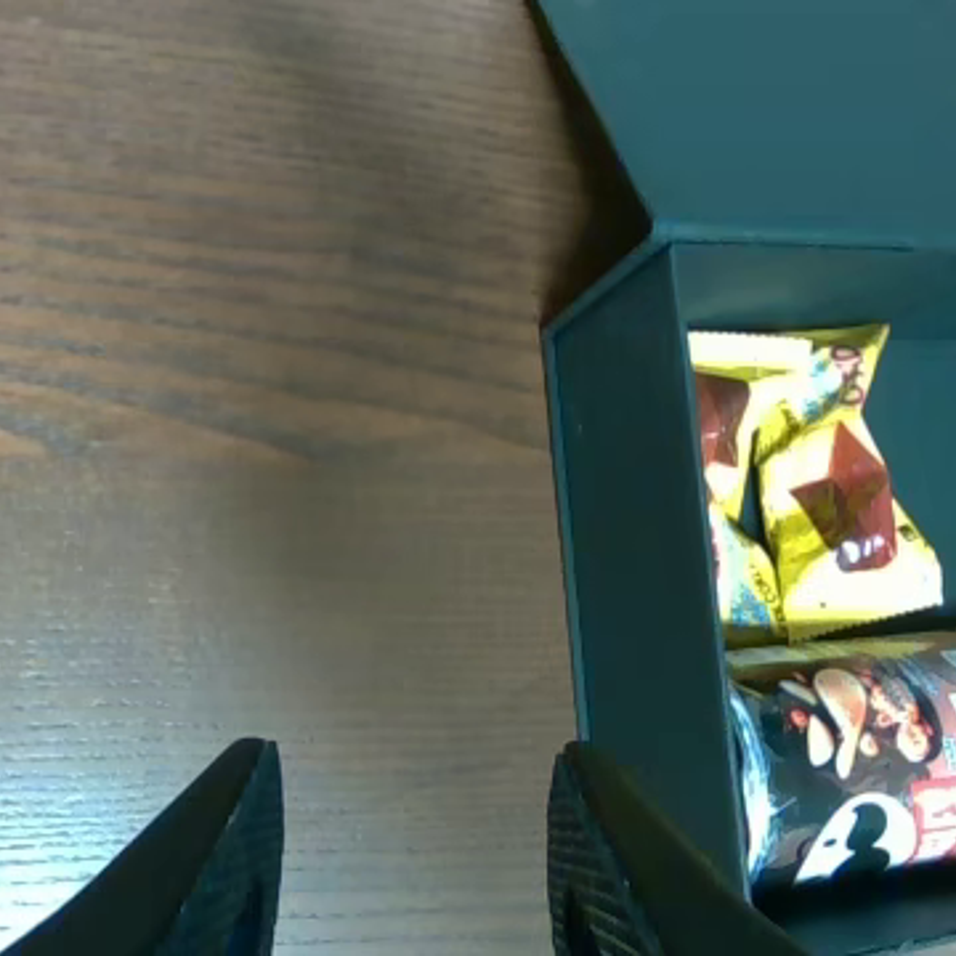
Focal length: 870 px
Q: In the wrist image, what vertical offset does the box at (885, 176) have from the end effector's pointing axis in centimeters?
A: 4.1 centimetres up
Q: How far is the yellow packet at (856, 556) from the end of the gripper fingers in centimeters?
A: 21.6 centimetres
Q: What is the current distance between the fingertips and the snack can at (896, 728) in centimeters?
A: 18.5 centimetres
Q: The box at (885, 176) on the left side of the tool? Yes or no?
A: no
Q: What is the remaining forward travel for the fingers to reach the box at (885, 176) in centimeters?
A: 19.5 centimetres
